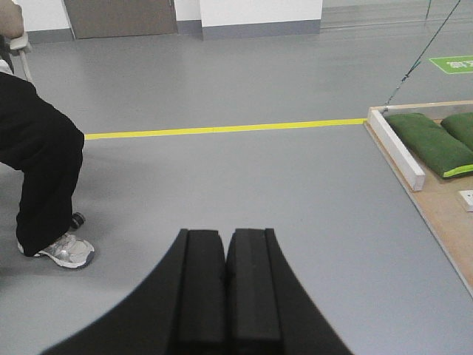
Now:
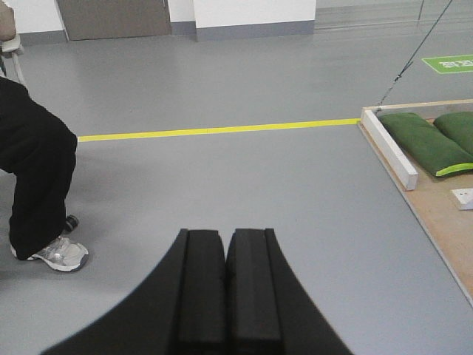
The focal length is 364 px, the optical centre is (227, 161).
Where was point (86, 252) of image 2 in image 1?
[92, 249]
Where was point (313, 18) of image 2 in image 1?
[319, 17]
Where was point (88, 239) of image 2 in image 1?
[94, 237]
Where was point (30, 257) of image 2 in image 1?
[37, 254]
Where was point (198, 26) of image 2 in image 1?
[204, 25]
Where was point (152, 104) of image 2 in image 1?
[158, 103]
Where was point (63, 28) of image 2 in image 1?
[69, 26]
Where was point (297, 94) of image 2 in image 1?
[303, 93]
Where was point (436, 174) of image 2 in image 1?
[443, 175]
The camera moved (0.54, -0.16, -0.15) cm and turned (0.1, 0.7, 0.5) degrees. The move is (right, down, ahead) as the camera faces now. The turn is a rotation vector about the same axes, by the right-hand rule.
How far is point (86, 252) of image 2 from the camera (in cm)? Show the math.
Same point in image 1: (92, 249)
Lens distortion: small
Corrected for the turn = (92, 249) rotated by (-0.1, -0.7, -0.5) degrees = (88, 251)
Shift in x = 88 - 86 = 2 px, too small to triangulate
Depth ≈ 124.6 cm
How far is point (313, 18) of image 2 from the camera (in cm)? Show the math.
Same point in image 1: (319, 17)
Lens distortion: small
Corrected for the turn = (319, 17) rotated by (-0.1, -0.7, -0.5) degrees = (313, 17)
Shift in y = 17 - 18 = -1 px, too small to triangulate
Depth ≈ 298.9 cm
